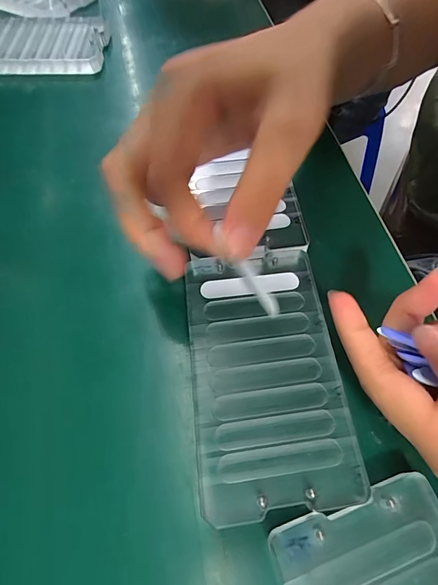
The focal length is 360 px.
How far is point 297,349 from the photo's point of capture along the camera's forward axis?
0.17 metres

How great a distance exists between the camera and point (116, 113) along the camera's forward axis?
279mm

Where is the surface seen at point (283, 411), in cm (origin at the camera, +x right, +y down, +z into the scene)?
(2.9, 5.3, 16.0)

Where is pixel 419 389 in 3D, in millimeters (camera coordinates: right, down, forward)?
(75, 36, 130)

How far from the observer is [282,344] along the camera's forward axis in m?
0.17

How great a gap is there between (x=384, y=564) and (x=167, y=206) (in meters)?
0.16

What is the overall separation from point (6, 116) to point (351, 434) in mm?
315

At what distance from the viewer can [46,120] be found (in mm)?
279

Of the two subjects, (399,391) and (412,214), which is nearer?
(399,391)

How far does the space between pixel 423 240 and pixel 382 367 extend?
1.610 ft

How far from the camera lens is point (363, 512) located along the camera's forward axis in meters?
0.14

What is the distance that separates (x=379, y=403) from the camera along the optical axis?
0.443ft

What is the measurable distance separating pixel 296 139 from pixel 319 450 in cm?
12.8

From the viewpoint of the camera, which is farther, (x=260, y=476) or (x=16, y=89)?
(x=16, y=89)

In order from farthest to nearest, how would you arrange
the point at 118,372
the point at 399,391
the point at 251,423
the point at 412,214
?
the point at 412,214 → the point at 118,372 → the point at 251,423 → the point at 399,391

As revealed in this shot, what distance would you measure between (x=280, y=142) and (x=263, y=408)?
0.367 feet

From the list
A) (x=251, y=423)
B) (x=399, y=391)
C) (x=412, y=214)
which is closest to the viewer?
(x=399, y=391)

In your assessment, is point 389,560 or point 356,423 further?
point 356,423

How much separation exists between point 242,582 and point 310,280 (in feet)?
0.44

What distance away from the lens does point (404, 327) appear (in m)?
0.15

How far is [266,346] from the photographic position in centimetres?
17.5

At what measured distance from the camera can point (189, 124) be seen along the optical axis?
137 mm

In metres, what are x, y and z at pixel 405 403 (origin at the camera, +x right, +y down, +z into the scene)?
(0.068, 0.040, 0.127)
